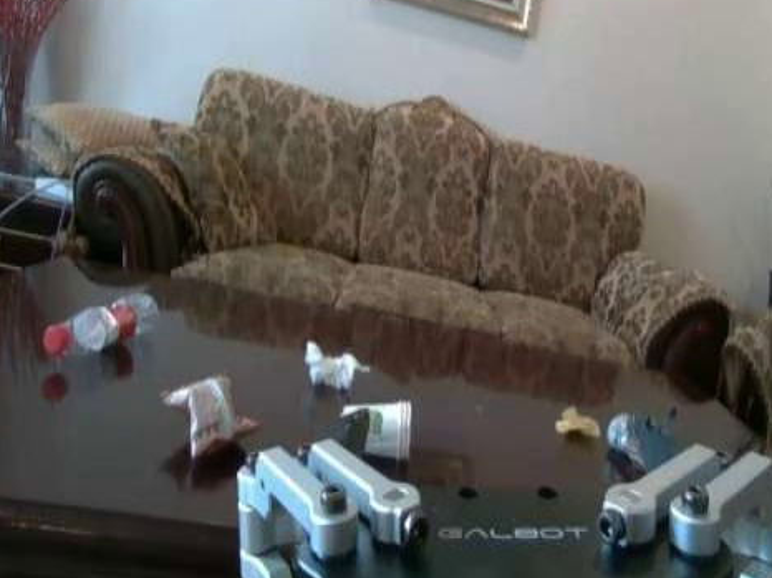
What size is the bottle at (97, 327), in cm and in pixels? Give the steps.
Physical size ≈ 21.4 cm
Edges: (45, 349), (156, 303)
Size in the image = √((156 - 45)² + (349 - 303)²) = 120 px
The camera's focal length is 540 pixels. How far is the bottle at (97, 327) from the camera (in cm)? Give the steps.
Depth = focal length · physical size / size in the image = 540 · 21.4 / 120 = 96.3 cm
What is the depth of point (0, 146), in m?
2.31
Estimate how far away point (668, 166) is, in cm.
297.9
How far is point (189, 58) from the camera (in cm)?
264.7
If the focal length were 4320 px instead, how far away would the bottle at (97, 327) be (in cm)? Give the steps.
Depth = focal length · physical size / size in the image = 4320 · 21.4 / 120 = 770.4 cm
